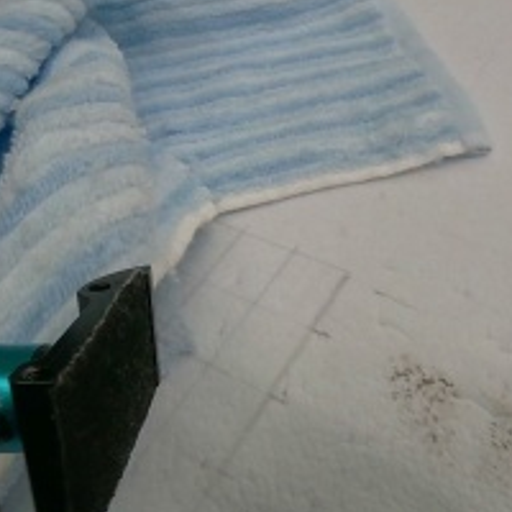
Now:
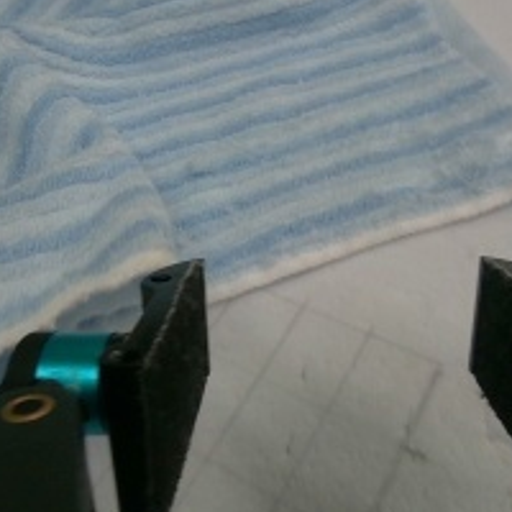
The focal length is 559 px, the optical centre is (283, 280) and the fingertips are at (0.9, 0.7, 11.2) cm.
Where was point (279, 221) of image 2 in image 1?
[230, 168]
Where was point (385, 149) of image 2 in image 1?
[326, 120]
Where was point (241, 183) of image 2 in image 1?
[205, 140]
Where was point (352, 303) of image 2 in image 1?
[282, 229]
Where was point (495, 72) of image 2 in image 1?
[429, 67]
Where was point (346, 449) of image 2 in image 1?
[267, 330]
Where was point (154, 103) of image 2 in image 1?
[143, 78]
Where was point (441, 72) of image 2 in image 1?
[385, 65]
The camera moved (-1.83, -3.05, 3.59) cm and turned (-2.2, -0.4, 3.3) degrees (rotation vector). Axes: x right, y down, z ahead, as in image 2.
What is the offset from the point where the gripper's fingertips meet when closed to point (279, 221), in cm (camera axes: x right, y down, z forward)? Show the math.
In image 1: (230, 168)
Lens distortion: small
With the camera's turn undone = (230, 168) rotated by (2.2, 0.4, -3.3) degrees = (226, 149)
Shift in y = 149 - 221 = -72 px
Pixels from centre = 149 - 280 = -131 px
Depth = (focal length * move down - pixels from centre * move ahead) / shift = (559 * (-3.05) - (-131) * 3.59) / (-72) = (-1704.95 - (-470.29)) / (-72) = -1234.66 / (-72) = 17.1 cm
Right of the camera = (x - centre x) * depth / focal length = (279 - 283) * 17.1 / 559 = -0.1 cm
Down from the camera = (y - centre y) * depth / focal length = (221 - 280) * 17.1 / 559 = -1.8 cm
From the fingertips = (right, down, depth) - fingertips = (-0.1, -1.8, 17.1) - (0.9, 0.7, 11.2) = (-1.0, -2.5, 5.9) cm
Between the fingers? no
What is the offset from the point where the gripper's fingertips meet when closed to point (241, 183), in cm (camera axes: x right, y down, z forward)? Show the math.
In image 1: (205, 140)
Lens distortion: small
With the camera's turn undone = (205, 140) rotated by (2.2, 0.4, -3.3) degrees = (200, 122)
Shift in y = 122 - 183 = -61 px
Pixels from centre = 122 - 280 = -158 px
Depth = (focal length * move down - pixels from centre * move ahead) / shift = (559 * (-3.05) - (-158) * 3.59) / (-61) = (-1704.95 - (-567.22)) / (-61) = -1137.73 / (-61) = 18.7 cm
Right of the camera = (x - centre x) * depth / focal length = (241 - 283) * 18.7 / 559 = -1.4 cm
Down from the camera = (y - centre y) * depth / focal length = (183 - 280) * 18.7 / 559 = -3.2 cm
From the fingertips = (right, down, depth) - fingertips = (-1.4, -3.2, 18.7) - (0.9, 0.7, 11.2) = (-2.3, -3.9, 7.5) cm
Between the fingers? no
